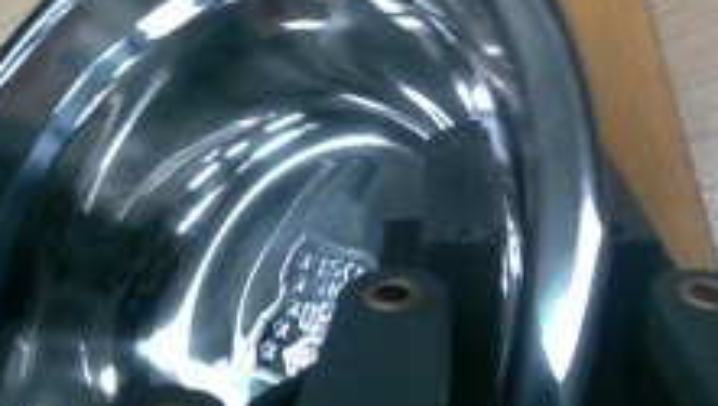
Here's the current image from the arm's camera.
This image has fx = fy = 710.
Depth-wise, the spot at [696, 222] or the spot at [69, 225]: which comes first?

The spot at [696, 222].

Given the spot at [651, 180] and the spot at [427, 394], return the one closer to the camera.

The spot at [427, 394].

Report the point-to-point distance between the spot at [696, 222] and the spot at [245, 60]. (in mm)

88 millimetres.

